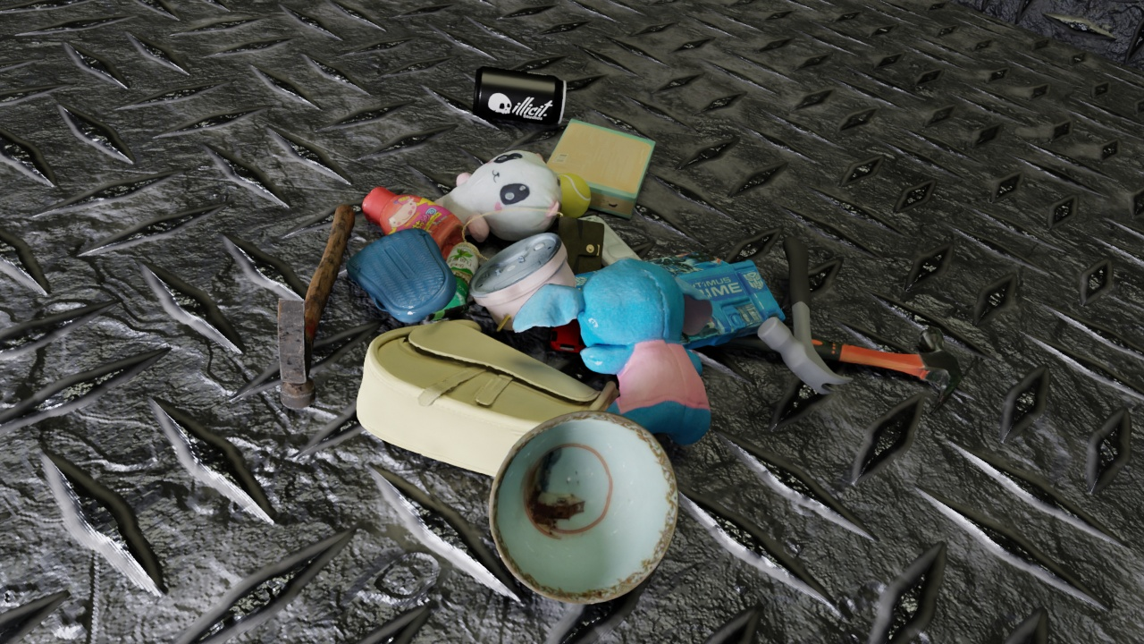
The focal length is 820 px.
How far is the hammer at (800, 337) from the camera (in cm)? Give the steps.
Opposite edges: (785, 238), (835, 385)
Actual size across the view ~ 18.5 cm
Apparent size = sqrt((835 - 785)**2 + (385 - 238)**2) = 155 px
Distance from the camera = focal length * actual size / apparent size = 820 * 18.5 / 155 = 97.9 cm
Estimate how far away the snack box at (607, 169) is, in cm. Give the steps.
Opposite edges: (552, 152), (642, 182)
Actual size across the view ~ 14.5 cm
Apparent size = sqrt((642 - 552)**2 + (182 - 152)**2) = 95 px
Distance from the camera = focal length * actual size / apparent size = 820 * 14.5 / 95 = 125.2 cm
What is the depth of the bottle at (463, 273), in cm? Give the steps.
Opposite edges: (468, 241), (444, 309)
Actual size across the view ~ 8.7 cm
Apparent size = sqrt((468 - 444)**2 + (309 - 241)**2) = 72 px
Distance from the camera = focal length * actual size / apparent size = 820 * 8.7 / 72 = 99.1 cm
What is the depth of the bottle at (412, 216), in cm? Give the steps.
Opposite edges: (363, 199), (463, 240)
Actual size across the view ~ 13.8 cm
Apparent size = sqrt((463 - 363)**2 + (240 - 199)**2) = 108 px
Distance from the camera = focal length * actual size / apparent size = 820 * 13.8 / 108 = 104.8 cm
